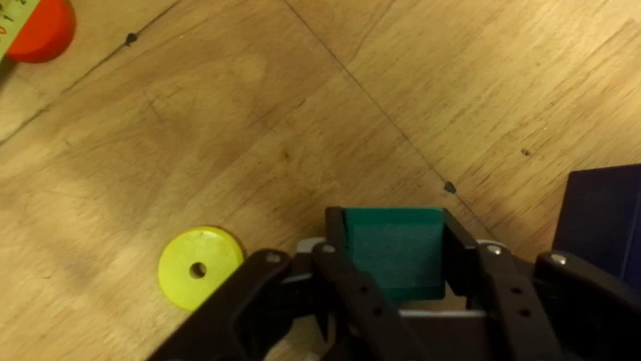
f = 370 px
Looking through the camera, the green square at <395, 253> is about 15 centimetres away.
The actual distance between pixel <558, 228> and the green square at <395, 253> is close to 9 centimetres.
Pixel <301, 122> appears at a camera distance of 18 centimetres.
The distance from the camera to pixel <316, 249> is 13 centimetres.
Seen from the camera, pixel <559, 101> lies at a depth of 18 centimetres.
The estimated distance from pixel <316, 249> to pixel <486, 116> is 11 centimetres.
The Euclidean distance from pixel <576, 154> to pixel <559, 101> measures 3 centimetres.
